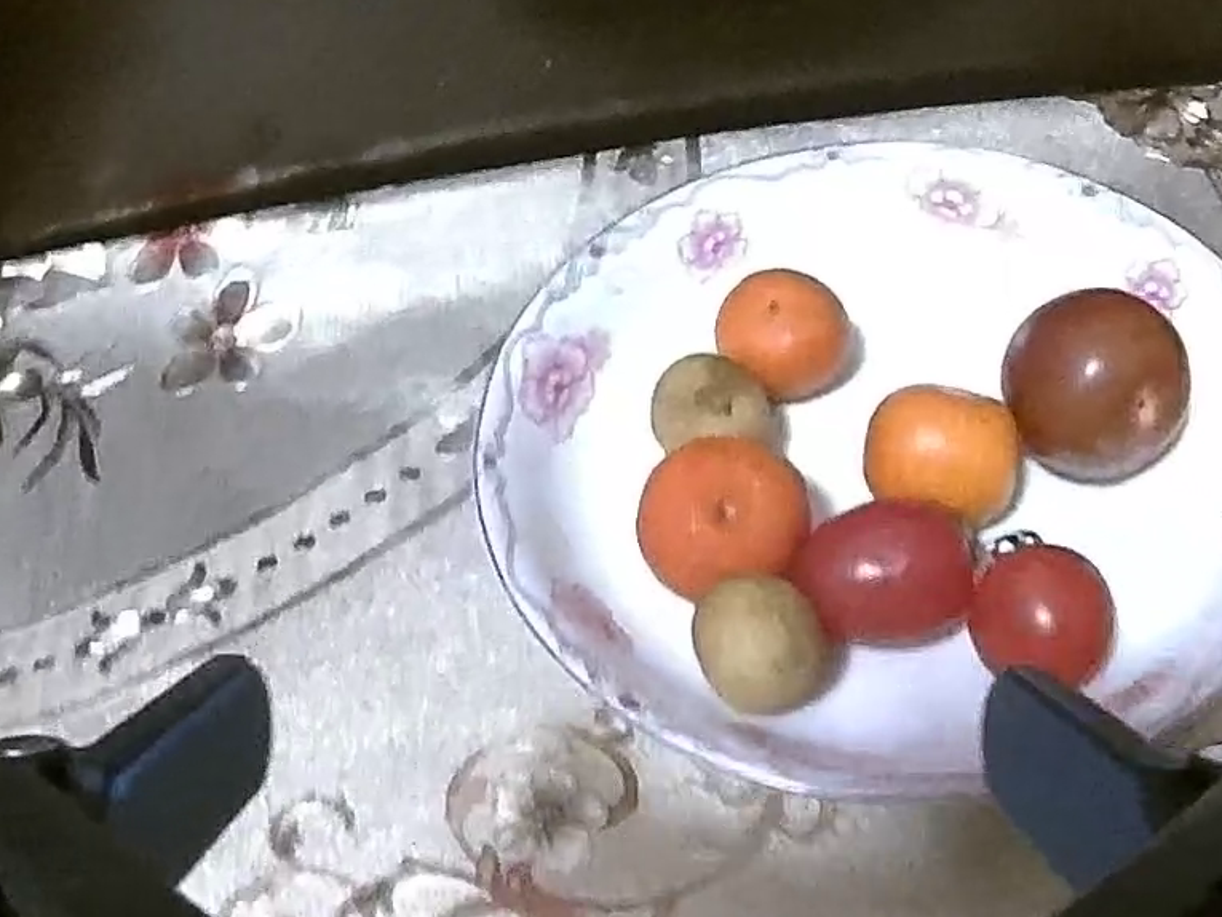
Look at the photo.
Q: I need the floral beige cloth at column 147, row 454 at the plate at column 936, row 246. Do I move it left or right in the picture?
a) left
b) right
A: b
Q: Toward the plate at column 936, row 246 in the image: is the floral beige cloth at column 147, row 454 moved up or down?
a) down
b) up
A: b
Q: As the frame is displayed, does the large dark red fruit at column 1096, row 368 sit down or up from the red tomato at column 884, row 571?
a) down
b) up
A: b
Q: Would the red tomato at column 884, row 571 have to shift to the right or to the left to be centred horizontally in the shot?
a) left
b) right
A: a
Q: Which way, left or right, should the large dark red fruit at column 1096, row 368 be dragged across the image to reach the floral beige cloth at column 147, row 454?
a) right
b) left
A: b
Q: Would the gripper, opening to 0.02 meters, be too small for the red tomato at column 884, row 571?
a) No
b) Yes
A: b
